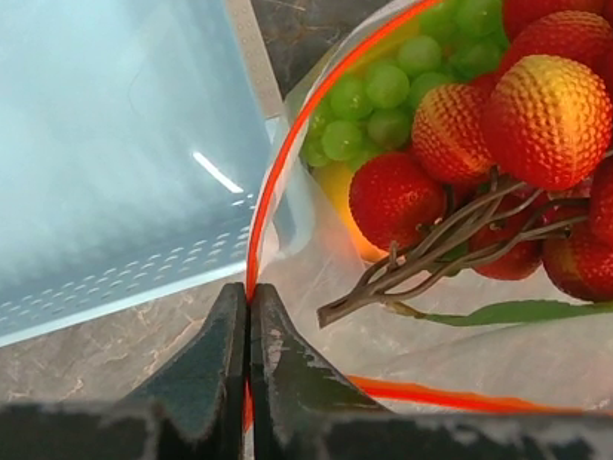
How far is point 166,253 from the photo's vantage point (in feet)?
1.154

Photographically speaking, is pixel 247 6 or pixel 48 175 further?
pixel 48 175

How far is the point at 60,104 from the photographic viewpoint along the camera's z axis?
0.339m

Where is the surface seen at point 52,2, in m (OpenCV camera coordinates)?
(-0.149, -0.134, 0.325)

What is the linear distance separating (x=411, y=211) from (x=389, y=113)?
0.053 meters

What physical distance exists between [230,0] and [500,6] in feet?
0.366

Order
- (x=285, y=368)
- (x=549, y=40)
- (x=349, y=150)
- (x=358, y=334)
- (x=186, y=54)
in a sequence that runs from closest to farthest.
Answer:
(x=285, y=368) → (x=549, y=40) → (x=349, y=150) → (x=186, y=54) → (x=358, y=334)

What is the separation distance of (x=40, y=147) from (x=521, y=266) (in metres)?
0.281

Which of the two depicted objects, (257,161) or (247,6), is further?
(257,161)

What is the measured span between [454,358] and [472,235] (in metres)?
0.194

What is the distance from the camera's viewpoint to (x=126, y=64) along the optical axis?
33.4 cm

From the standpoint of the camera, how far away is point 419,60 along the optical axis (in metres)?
0.234

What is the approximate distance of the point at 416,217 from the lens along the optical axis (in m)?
0.210

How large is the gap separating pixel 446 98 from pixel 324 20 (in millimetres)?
161

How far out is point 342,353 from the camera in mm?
378

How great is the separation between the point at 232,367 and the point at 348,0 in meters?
0.284

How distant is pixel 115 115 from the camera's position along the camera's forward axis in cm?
34.1

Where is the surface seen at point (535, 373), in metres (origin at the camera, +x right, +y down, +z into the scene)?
(0.144, 0.091, 0.381)

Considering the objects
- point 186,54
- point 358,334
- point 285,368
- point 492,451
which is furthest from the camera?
point 358,334

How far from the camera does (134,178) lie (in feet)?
1.148

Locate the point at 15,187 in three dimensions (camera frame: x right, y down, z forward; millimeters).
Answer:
(-184, -27, 351)

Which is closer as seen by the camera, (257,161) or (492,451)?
(492,451)

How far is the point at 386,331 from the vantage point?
37.4cm
